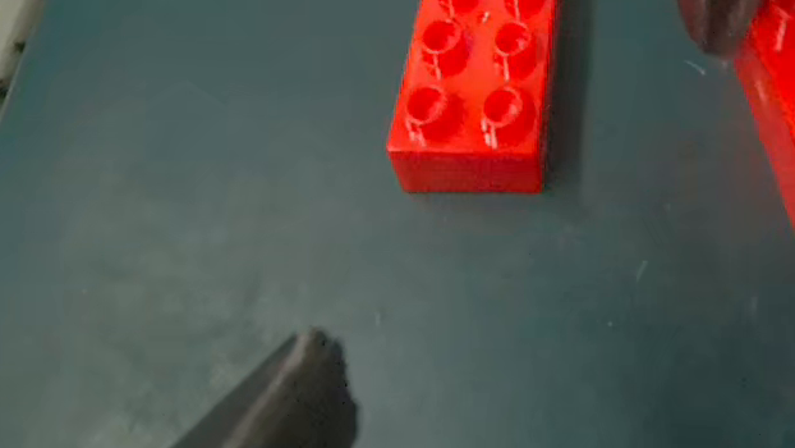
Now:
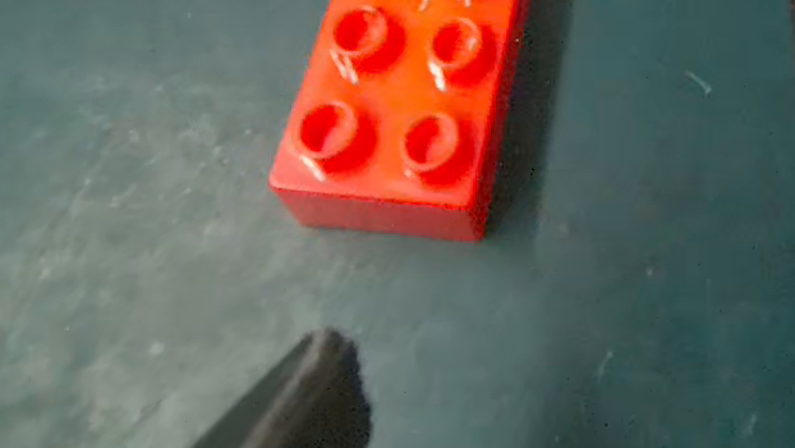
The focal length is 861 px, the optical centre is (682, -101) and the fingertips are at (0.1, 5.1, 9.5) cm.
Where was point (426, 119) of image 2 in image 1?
[497, 91]
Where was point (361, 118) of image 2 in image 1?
[450, 96]
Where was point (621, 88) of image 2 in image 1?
[637, 75]
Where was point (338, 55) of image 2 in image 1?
[427, 54]
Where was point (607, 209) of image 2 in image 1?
[632, 162]
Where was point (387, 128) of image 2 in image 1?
[470, 102]
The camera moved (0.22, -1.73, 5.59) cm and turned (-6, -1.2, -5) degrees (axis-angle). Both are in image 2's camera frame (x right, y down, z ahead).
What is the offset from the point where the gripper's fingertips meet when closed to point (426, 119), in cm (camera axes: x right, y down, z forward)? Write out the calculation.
Same point in image 1: (497, 91)
Lens distortion: small
Without the rotation = (497, 91) rotated by (6, 1.2, 5) degrees = (507, -18)
Shift in y = -18 - 119 = -137 px
Pixels from centre = -18 - (-101) = 83 px
Depth = (focal length * move down - pixels from centre * move ahead) / shift = (861 * (-1.73) - 83 * 5.59) / (-137) = (-1489.53 - 463.97) / (-137) = -1953.5 / (-137) = 14.3 cm
Right of the camera ≈ -4.2 cm
Down from the camera ≈ 3.4 cm
From the fingertips = (right, down, depth) - fingertips = (-4.2, 3.4, 14.3) - (0.1, 5.1, 9.5) = (-4.3, -1.7, 4.8) cm
Between the fingers? no
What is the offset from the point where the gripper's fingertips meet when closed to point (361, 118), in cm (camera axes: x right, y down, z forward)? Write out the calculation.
Same point in image 1: (450, 96)
Lens distortion: small
Without the rotation = (450, 96) rotated by (6, 1.2, 5) degrees = (461, -17)
Shift in y = -17 - 118 = -135 px
Pixels from centre = -17 - (-101) = 84 px
Depth = (focal length * move down - pixels from centre * move ahead) / shift = (861 * (-1.73) - 84 * 5.59) / (-135) = (-1489.53 - 469.56) / (-135) = -1959.09 / (-135) = 14.5 cm
Right of the camera ≈ -5.4 cm
Down from the camera ≈ 3.4 cm
From the fingertips = (right, down, depth) - fingertips = (-5.4, 3.4, 14.5) - (0.1, 5.1, 9.5) = (-5.5, -1.7, 5.0) cm
Between the fingers? no
